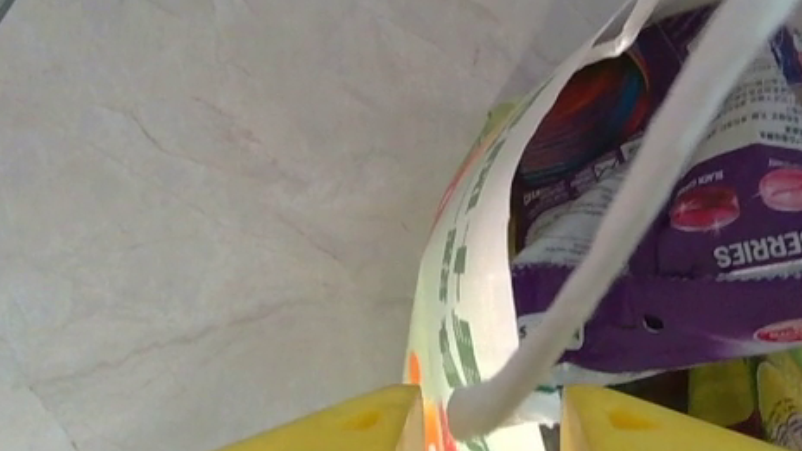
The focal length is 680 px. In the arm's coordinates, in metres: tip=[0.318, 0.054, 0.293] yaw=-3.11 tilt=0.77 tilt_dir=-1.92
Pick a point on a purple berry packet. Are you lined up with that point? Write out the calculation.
Purple berry packet: at (757, 253)
Where the gripper would land, going straight down: (307, 361)
Offset right in the image: about 0.081 m
Offset up in the image: about 0.029 m
Image right, in the arm's axes = (cos(yaw), sin(yaw)) = (cos(-3.11), sin(-3.11)) = (-1.000, -0.032)
Image up, in the arm's axes = (-sin(yaw), cos(yaw)) = (0.032, -1.000)
Move = offset right * image right + offset up * image up = 0.081 * (-1.000, -0.032) + 0.029 * (0.032, -1.000) = (-0.080, -0.032) m
Goal = tip + move = (0.318, 0.054) + (-0.080, -0.032) = (0.238, 0.022) m
Length of the move = sqrt((-0.080)^2 + (-0.032)^2) = 0.086 m
Lined up (within 0.02 m)? 0.086 >= 0.02, so no
